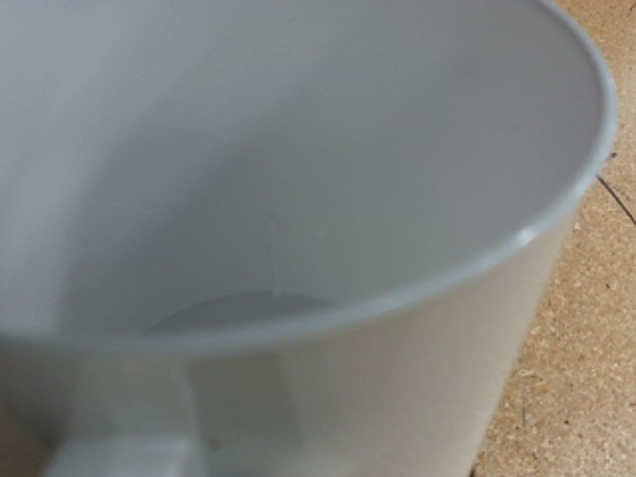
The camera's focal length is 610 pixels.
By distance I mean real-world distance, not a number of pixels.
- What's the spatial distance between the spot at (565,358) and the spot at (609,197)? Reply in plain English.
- I'd say 3.9 inches.
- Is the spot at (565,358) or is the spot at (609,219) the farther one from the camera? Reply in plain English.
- The spot at (609,219) is farther.
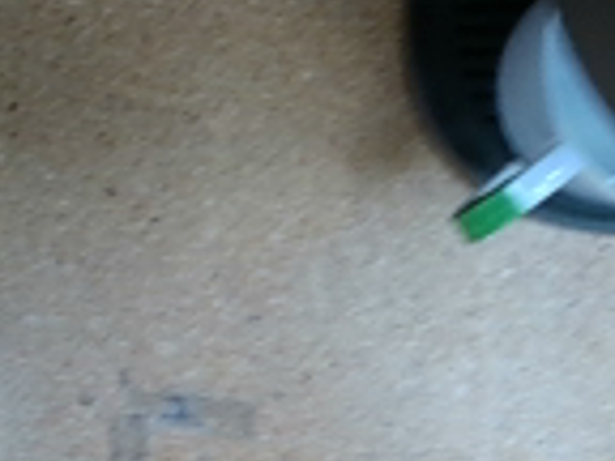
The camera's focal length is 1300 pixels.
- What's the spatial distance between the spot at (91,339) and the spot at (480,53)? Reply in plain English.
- I'd say 5.8 inches.
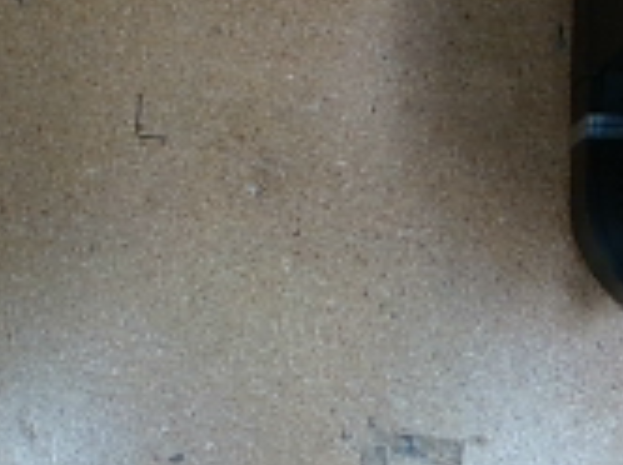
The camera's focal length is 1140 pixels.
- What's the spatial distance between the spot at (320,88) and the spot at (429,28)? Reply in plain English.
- I'd say 2.2 inches.
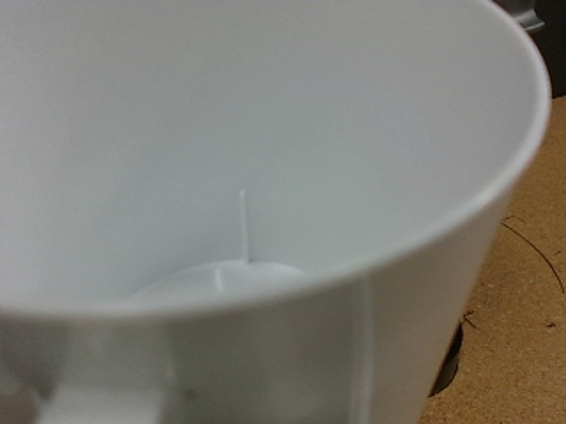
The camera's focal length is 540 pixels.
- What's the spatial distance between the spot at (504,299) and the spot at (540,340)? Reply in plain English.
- I'd say 2.1 inches.
